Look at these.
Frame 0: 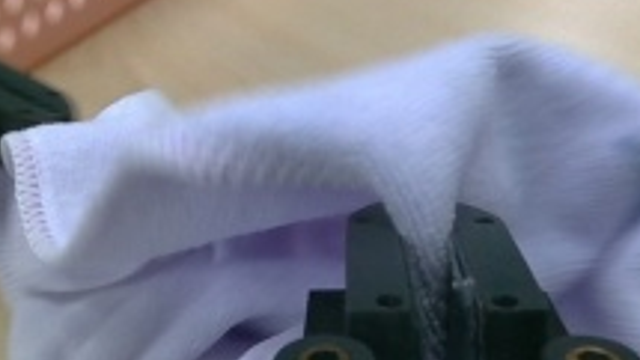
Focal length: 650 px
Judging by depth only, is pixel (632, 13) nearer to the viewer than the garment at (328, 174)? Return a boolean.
False

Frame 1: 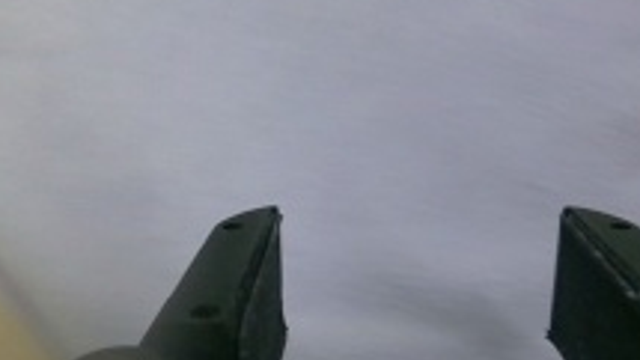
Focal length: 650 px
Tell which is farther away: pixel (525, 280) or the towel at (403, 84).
towel at (403, 84)

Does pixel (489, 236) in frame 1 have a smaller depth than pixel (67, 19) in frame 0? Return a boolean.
True

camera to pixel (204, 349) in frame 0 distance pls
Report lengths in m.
0.179

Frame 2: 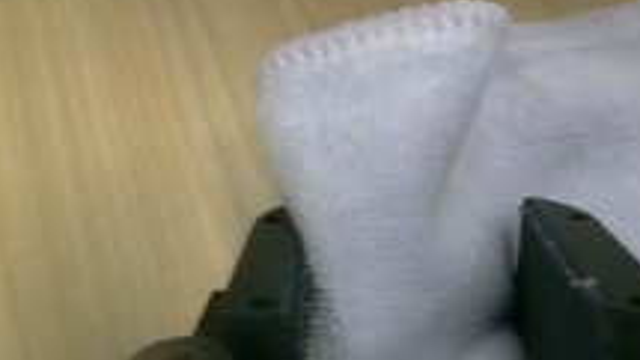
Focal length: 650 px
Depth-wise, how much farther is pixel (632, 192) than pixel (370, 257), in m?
0.026

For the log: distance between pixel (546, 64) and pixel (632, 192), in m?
0.036

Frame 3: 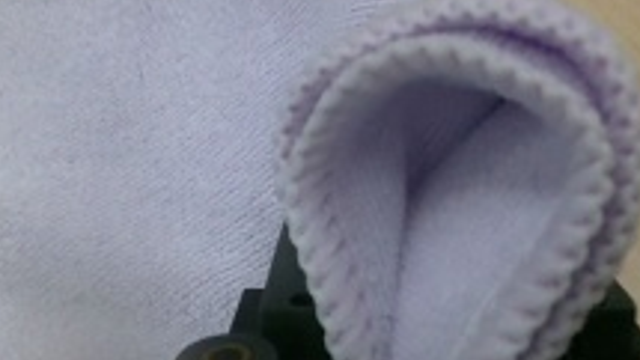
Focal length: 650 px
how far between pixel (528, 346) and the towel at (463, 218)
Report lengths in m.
0.017

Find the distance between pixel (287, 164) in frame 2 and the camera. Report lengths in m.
0.090

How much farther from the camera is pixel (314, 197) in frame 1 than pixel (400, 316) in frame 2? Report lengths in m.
0.086

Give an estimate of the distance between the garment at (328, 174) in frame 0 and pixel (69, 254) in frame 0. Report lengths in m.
0.081

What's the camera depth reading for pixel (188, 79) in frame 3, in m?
0.175

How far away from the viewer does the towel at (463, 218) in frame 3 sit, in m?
0.079

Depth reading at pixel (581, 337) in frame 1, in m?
0.088

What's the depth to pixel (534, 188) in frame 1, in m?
0.162

